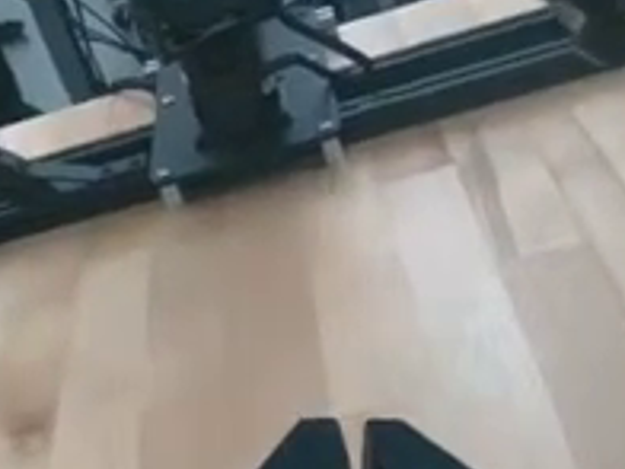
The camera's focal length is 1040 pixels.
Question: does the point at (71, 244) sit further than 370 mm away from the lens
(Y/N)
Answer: Y

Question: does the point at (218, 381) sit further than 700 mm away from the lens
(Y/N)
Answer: N

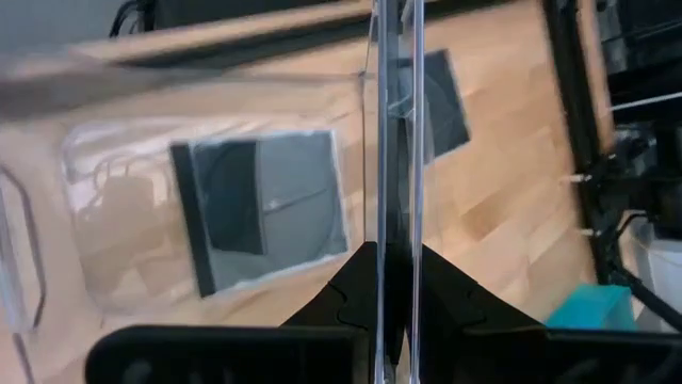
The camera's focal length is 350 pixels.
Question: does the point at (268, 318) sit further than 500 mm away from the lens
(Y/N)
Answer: N

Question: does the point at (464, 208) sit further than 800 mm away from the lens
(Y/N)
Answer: N

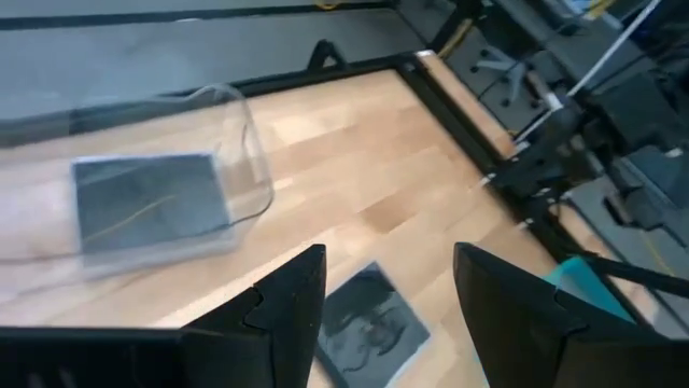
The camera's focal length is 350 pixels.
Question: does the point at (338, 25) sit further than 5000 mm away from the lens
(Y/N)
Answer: N

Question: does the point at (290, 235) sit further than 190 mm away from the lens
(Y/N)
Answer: Y

